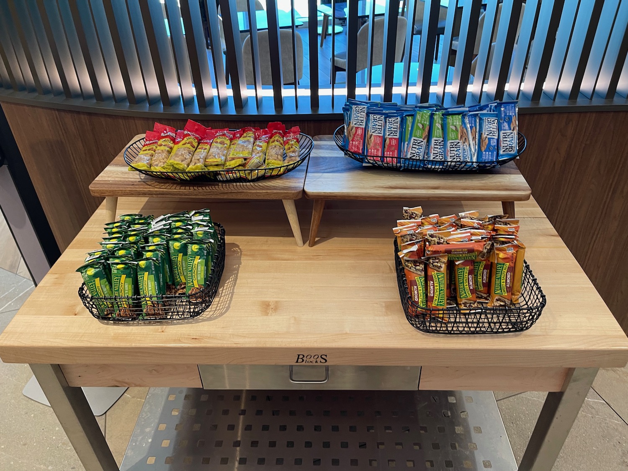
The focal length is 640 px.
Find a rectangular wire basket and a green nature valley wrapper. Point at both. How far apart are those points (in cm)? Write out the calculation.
Rectangular wire basket: at (477, 315), depth ~ 133.0 cm
Green nature valley wrapper: at (124, 286), depth ~ 133.9 cm
Offset across the image ~ 74.4 cm
Depth offset = 133.9 - 133.0 = 0.9 cm
Distance = sqrt(offset across the image**2 + depth offset**2) = sqrt(74.4**2 + 0.9**2) = 74.4 cm
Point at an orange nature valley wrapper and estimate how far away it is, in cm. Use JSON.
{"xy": [502, 274], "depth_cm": 132.3}
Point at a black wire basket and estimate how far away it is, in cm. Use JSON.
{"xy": [425, 162], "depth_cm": 150.4}
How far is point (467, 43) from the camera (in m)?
1.701
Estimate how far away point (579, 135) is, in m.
1.820
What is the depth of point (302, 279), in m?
1.464
